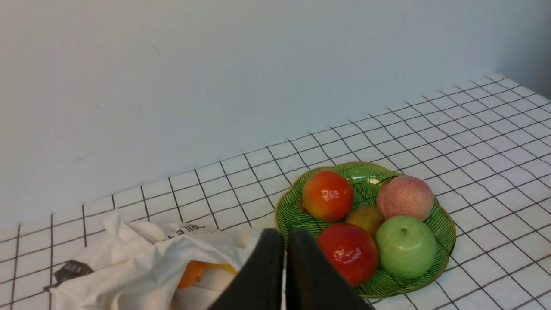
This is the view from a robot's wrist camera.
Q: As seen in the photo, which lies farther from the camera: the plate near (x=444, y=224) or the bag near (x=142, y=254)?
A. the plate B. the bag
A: A
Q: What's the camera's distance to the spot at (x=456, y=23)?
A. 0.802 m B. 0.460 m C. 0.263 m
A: A
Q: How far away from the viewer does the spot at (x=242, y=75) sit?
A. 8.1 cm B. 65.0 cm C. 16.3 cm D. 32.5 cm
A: B
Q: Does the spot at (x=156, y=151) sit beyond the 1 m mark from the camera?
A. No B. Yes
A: A
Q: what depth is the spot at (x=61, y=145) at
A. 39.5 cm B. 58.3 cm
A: B
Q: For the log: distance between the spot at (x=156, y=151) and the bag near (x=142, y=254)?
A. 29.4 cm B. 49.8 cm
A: A
